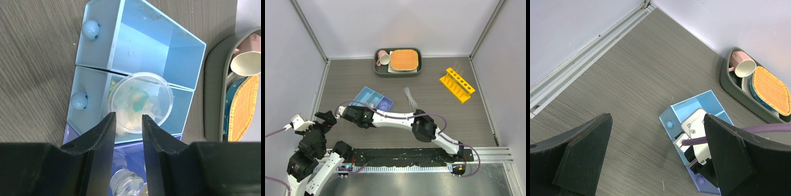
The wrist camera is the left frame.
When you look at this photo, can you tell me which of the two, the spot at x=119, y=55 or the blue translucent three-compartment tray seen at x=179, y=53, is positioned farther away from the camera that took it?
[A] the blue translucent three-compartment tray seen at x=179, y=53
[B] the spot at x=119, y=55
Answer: [A]
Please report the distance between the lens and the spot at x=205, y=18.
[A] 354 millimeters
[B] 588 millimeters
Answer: [A]
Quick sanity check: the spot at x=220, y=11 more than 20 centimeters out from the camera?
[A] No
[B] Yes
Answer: [B]
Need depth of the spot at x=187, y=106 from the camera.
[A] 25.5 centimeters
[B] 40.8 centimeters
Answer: [A]
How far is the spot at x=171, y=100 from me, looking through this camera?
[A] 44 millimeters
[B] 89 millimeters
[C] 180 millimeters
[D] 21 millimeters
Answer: [C]
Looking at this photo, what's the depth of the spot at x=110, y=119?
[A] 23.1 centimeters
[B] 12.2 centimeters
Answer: [B]
